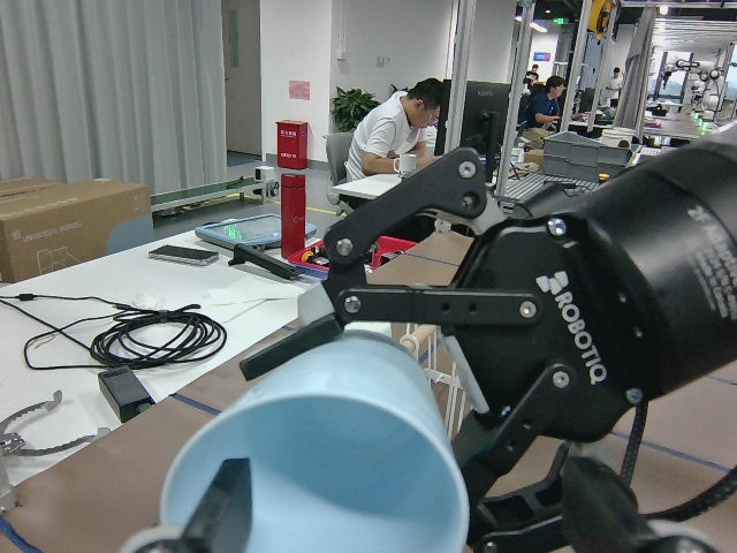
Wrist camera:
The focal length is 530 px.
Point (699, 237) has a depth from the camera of 15.8 cm.
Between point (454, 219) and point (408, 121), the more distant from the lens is point (408, 121).
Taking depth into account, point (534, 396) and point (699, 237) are 6.9 cm apart.
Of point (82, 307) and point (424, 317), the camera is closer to point (424, 317).
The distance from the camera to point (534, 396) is 17.5 cm.
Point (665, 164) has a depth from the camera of 17.8 cm.
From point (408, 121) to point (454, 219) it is 269.9 cm.
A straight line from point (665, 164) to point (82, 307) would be 114.0 cm long.
